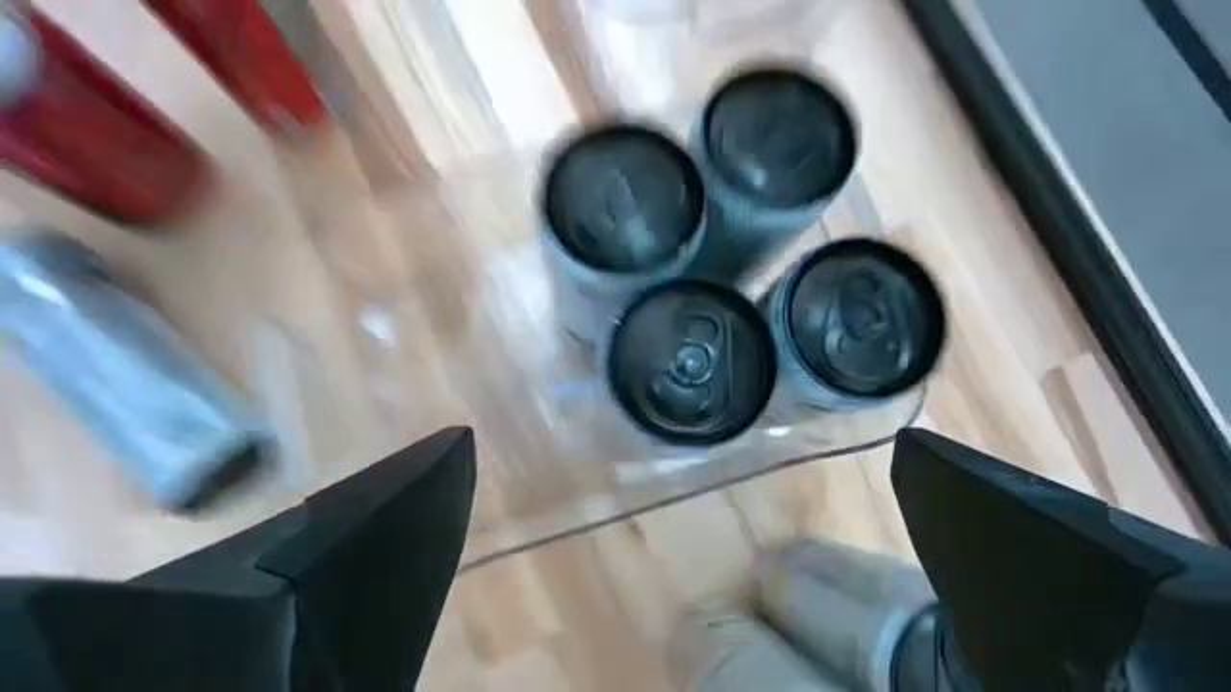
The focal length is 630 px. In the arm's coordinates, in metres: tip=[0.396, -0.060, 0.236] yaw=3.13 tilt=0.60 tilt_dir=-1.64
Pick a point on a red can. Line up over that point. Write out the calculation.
Red can: pixel (91, 143)
Going straight down, the gripper lands at: (627, 490)
Error right in the image ≈ -0.242 m
Error up in the image ≈ 0.145 m
Image right, in the arm's axes = (cos(yaw), sin(yaw)) = (cos(3.13), sin(3.13)) = (-1.000, 0.012)
Image up, in the arm's axes = (-sin(yaw), cos(yaw)) = (-0.012, -1.000)
Move = error right · image right + error up · image up = -0.242 · (-1.000, 0.012) + 0.145 · (-0.012, -1.000) = (0.240, -0.148) m
New position = tip + move = (0.396, -0.060) + (0.240, -0.148) = (0.636, -0.208) m
Length of the move = √(0.240² + (-0.148)²) = 0.282 m
Already lined up (within 0.02 m)? 0.282 ≥ 0.02, so no
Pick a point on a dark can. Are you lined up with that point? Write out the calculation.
Dark can: pixel (776, 137)
Going straight down, the gripper lands at: (627, 490)
Error right in the image ≈ 0.045 m
Error up in the image ≈ 0.116 m
Image right, in the arm's axes = (cos(yaw), sin(yaw)) = (cos(3.13), sin(3.13)) = (-1.000, 0.012)
Image up, in the arm's axes = (-sin(yaw), cos(yaw)) = (-0.012, -1.000)
Move = error right · image right + error up · image up = 0.045 · (-1.000, 0.012) + 0.116 · (-0.012, -1.000) = (-0.046, -0.115) m
New position = tip + move = (0.396, -0.060) + (-0.046, -0.115) = (0.350, -0.175) m
Length of the move = √((-0.046)² + (-0.115)²) = 0.124 m
Lined up (within 0.02 m)? 0.124 ≥ 0.02, so no
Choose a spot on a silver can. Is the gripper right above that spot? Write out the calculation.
Silver can: pixel (174, 423)
Going straight down, the gripper lands at: (627, 490)
Error right in the image ≈ -0.212 m
Error up in the image ≈ 0.028 m
Image right, in the arm's axes = (cos(yaw), sin(yaw)) = (cos(3.13), sin(3.13)) = (-1.000, 0.012)
Image up, in the arm's axes = (-sin(yaw), cos(yaw)) = (-0.012, -1.000)
Move = error right · image right + error up · image up = -0.212 · (-1.000, 0.012) + 0.028 · (-0.012, -1.000) = (0.212, -0.031) m
New position = tip + move = (0.396, -0.060) + (0.212, -0.031) = (0.608, -0.091) m
Length of the move = √(0.212² + (-0.031)²) = 0.214 m
Lined up (within 0.02 m)? 0.214 ≥ 0.02, so no
